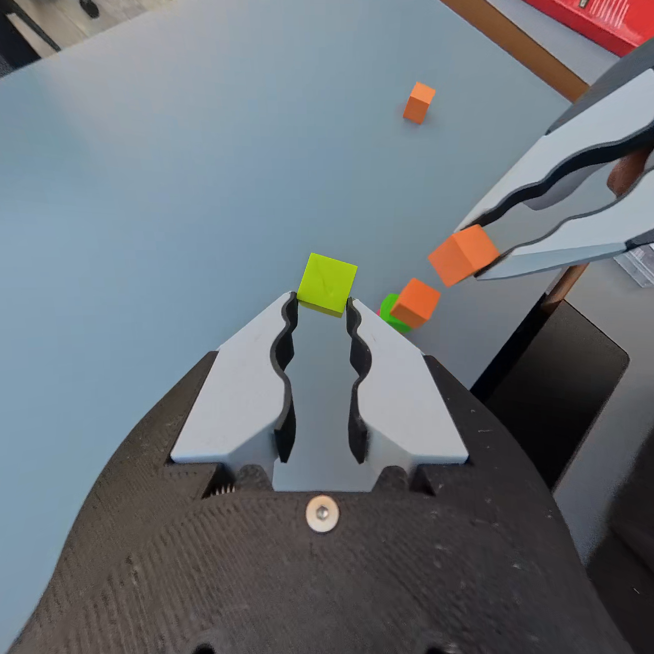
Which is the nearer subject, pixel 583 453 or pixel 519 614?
pixel 519 614

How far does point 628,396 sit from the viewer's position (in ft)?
0.948

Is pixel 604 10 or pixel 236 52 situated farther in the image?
pixel 604 10

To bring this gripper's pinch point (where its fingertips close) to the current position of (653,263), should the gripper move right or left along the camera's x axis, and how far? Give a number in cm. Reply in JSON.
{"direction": "right", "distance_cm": 37.3}

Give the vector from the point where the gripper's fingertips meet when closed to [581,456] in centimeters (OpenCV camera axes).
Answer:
(24.9, 14.0, 11.5)

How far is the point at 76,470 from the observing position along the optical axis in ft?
0.712

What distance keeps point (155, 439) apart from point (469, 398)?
8.4 centimetres

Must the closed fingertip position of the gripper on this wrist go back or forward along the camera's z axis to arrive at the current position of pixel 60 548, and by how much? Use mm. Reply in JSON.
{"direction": "forward", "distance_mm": 52}

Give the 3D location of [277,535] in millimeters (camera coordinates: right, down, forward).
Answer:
(-9, 36, 47)

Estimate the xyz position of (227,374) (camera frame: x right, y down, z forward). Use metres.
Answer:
(-0.031, 0.015, 0.086)

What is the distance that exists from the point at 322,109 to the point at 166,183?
205 mm

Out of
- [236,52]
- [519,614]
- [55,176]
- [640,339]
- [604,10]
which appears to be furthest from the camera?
[604,10]

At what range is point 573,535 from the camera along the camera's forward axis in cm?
24.9

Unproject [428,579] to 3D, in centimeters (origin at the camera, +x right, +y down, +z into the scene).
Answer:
(1.6, 3.9, 4.3)

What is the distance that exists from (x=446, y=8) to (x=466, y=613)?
65.1 cm

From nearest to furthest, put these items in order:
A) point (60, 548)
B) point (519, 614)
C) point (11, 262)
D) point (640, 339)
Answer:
point (519, 614) → point (60, 548) → point (11, 262) → point (640, 339)

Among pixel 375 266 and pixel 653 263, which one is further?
pixel 653 263

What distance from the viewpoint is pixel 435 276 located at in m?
0.298

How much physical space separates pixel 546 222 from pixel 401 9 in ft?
1.221

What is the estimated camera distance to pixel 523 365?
28.3 cm

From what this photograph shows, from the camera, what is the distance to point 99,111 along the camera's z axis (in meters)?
0.297

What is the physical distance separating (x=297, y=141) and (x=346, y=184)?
0.254 feet

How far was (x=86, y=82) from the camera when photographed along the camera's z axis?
0.997ft

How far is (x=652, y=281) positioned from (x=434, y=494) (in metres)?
0.438

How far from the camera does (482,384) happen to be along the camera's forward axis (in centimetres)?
27.7

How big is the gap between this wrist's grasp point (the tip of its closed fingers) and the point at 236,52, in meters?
0.392

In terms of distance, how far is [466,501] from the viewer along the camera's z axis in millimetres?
56
